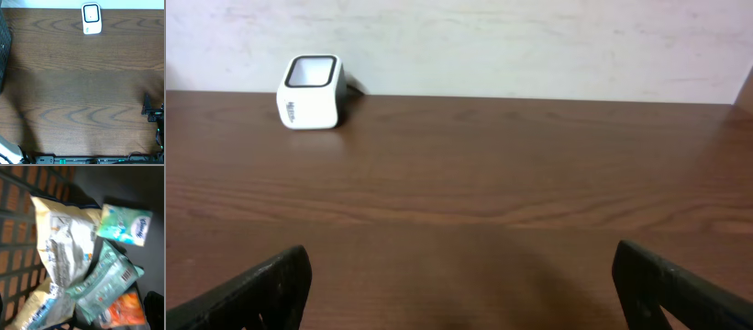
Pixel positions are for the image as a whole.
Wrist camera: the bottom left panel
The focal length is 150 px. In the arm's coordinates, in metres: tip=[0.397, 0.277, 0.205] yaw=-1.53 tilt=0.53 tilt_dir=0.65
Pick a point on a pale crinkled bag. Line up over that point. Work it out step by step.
Pale crinkled bag: at (61, 244)
Spot straight below the gripper: (100, 267)
Gap right in the image ≈ -0.040 m
Gap up in the image ≈ 0.037 m
Image right, in the arm's axes = (cos(yaw), sin(yaw)) = (cos(-1.53), sin(-1.53)) = (0.041, -0.999)
Image up, in the arm's axes = (-sin(yaw), cos(yaw)) = (0.999, 0.041)
Move = gap right × image right + gap up × image up = -0.040 × (0.041, -0.999) + 0.037 × (0.999, 0.041) = (0.035, 0.041) m
New position = tip + move = (0.397, 0.277) + (0.035, 0.041) = (0.432, 0.318) m
Length of the move = √(0.035² + 0.041²) = 0.054 m
Already lined up (within 0.02 m)? 0.054 ≥ 0.02, so no
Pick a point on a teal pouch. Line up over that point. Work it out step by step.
Teal pouch: at (107, 279)
Spot straight below the gripper: (100, 267)
Gap right in the image ≈ 0.012 m
Gap up in the image ≈ -0.019 m
Image right, in the arm's axes = (cos(yaw), sin(yaw)) = (cos(-1.53), sin(-1.53)) = (0.041, -0.999)
Image up, in the arm's axes = (-sin(yaw), cos(yaw)) = (0.999, 0.041)
Move = gap right × image right + gap up × image up = 0.012 × (0.041, -0.999) + (-0.019) × (0.999, 0.041) = (-0.018, -0.013) m
New position = tip + move = (0.397, 0.277) + (-0.018, -0.013) = (0.379, 0.264) m
Length of the move = √((-0.018)² + (-0.013)²) = 0.022 m
Already lined up (within 0.02 m)? 0.022 ≥ 0.02, so no
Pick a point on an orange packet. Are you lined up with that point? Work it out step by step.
Orange packet: at (128, 307)
Spot straight below the gripper: (100, 267)
Gap right in the image ≈ 0.045 m
Gap up in the image ≈ -0.062 m
Image right, in the arm's axes = (cos(yaw), sin(yaw)) = (cos(-1.53), sin(-1.53)) = (0.041, -0.999)
Image up, in the arm's axes = (-sin(yaw), cos(yaw)) = (0.999, 0.041)
Move = gap right × image right + gap up × image up = 0.045 × (0.041, -0.999) + (-0.062) × (0.999, 0.041) = (-0.060, -0.047) m
New position = tip + move = (0.397, 0.277) + (-0.060, -0.047) = (0.337, 0.230) m
Length of the move = √((-0.060)² + (-0.047)²) = 0.076 m
Lined up (within 0.02 m)? 0.076 ≥ 0.02, so no
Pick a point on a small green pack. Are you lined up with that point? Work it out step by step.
Small green pack: at (124, 225)
Spot straight below the gripper: (100, 267)
Gap right in the image ≈ 0.037 m
Gap up in the image ≈ 0.067 m
Image right, in the arm's axes = (cos(yaw), sin(yaw)) = (cos(-1.53), sin(-1.53)) = (0.041, -0.999)
Image up, in the arm's axes = (-sin(yaw), cos(yaw)) = (0.999, 0.041)
Move = gap right × image right + gap up × image up = 0.037 × (0.041, -0.999) + 0.067 × (0.999, 0.041) = (0.068, -0.034) m
New position = tip + move = (0.397, 0.277) + (0.068, -0.034) = (0.465, 0.243) m
Length of the move = √(0.068² + (-0.034)²) = 0.076 m
Lined up (within 0.02 m)? 0.076 ≥ 0.02, so no
